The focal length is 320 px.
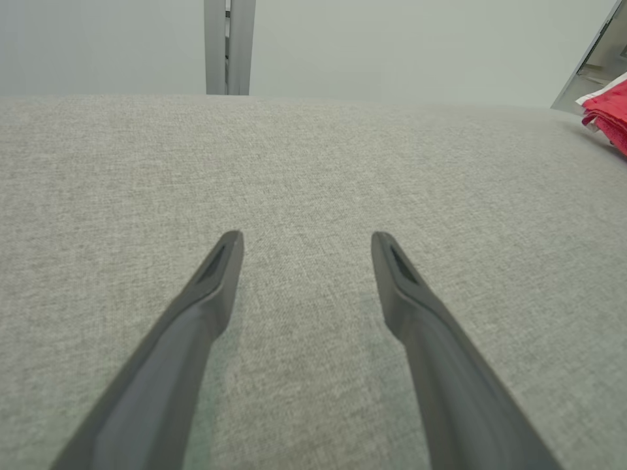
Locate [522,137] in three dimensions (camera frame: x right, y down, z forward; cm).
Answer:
(19.6, -9.2, 29.9)

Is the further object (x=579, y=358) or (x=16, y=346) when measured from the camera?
(x=579, y=358)

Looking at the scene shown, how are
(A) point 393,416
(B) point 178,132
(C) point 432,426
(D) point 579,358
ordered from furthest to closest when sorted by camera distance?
(B) point 178,132, (D) point 579,358, (A) point 393,416, (C) point 432,426

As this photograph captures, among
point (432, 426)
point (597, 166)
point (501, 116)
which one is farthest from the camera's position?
point (501, 116)

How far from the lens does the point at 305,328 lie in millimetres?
107

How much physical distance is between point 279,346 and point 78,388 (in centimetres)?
5.6

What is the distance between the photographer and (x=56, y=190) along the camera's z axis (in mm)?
130

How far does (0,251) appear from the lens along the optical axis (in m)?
0.103

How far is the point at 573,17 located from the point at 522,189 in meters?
0.889

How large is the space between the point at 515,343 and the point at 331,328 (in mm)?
71

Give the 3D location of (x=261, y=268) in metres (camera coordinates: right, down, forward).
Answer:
(-0.020, 0.013, 0.121)

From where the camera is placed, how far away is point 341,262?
132 millimetres

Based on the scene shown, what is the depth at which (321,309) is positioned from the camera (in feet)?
0.374

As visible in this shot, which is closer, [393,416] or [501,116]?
[393,416]

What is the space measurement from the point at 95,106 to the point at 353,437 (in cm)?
23.9

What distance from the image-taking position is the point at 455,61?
2.293ft

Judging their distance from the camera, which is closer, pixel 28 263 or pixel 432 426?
pixel 432 426

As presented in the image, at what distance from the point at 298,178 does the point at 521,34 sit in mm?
861

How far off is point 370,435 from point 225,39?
0.571m

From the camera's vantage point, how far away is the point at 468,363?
64mm

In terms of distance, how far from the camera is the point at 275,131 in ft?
0.694

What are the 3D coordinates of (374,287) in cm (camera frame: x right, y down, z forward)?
(2.4, 2.0, 12.6)

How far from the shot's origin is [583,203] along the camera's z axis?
0.715 feet
